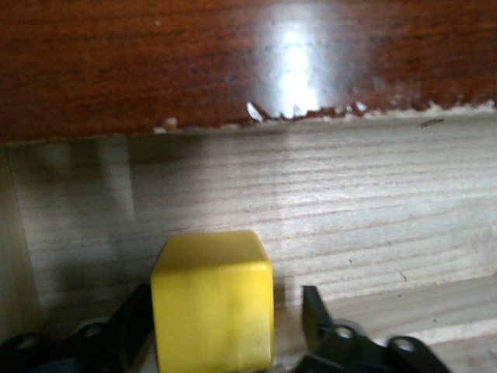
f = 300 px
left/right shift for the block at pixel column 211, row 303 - 0.005 metres left.
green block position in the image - Green block not found.
